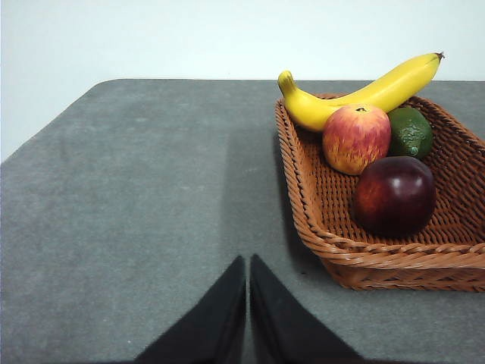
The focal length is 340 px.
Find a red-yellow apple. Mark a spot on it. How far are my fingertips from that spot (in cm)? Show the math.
Where the fingertips would meet: at (251, 265), depth ≈ 12.3 cm
Red-yellow apple: at (356, 139), depth ≈ 34.0 cm
Ahead = object depth - fingertip depth = 34.0 - 12.3 = 21.7 cm
Right of the fingertips ≈ 10.6 cm
Down from the fingertips ≈ -7.2 cm
Total distance = √(ahead² + right² + down²) = √(21.7² + 10.6² + (-7.2)²) = 25.2 cm
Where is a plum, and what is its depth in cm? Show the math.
Pixel: (395, 195)
Edges: (394, 156), (394, 236)
Apparent span = 236 - 156 = 80 px
Physical span ≈ 6.6 cm
Depth = focal length · physical span / apparent span = 340 · 6.6 / 80 = 28.1 cm
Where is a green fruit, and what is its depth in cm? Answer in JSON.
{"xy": [411, 133], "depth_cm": 36.3}
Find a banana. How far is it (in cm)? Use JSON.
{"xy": [311, 111], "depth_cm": 38.9}
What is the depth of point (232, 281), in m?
0.100
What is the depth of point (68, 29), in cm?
64.2
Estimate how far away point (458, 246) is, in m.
0.208
